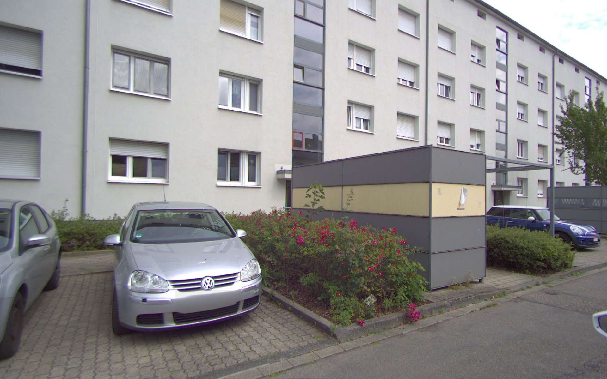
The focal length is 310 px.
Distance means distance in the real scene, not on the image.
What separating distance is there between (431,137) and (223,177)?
1245 centimetres

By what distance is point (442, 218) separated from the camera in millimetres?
5158

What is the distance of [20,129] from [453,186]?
36.9ft

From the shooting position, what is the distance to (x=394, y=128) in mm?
16856

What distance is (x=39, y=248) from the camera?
4.03m

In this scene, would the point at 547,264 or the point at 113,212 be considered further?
the point at 113,212

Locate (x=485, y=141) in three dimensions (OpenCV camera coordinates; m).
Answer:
(12.31, -3.34, 21.32)

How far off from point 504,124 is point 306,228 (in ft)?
75.8

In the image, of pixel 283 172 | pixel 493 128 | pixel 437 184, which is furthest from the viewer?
pixel 493 128

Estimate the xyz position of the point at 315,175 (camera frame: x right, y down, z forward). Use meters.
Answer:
(0.24, -0.39, 7.69)

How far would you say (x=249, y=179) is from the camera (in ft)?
41.3

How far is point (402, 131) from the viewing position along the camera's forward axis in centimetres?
1720

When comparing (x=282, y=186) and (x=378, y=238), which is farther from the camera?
(x=282, y=186)

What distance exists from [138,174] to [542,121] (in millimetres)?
30428

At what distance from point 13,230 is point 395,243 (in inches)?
209

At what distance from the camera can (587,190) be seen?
1574 cm

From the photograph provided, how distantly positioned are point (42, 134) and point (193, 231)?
716 centimetres

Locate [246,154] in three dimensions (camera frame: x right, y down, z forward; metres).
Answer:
(-2.39, -1.43, 12.52)

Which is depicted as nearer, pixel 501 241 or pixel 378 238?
pixel 378 238

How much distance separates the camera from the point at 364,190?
6.19m

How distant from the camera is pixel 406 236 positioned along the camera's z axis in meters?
5.30

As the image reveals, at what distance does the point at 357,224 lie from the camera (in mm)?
5695

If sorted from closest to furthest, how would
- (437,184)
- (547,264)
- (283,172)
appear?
(437,184) < (547,264) < (283,172)
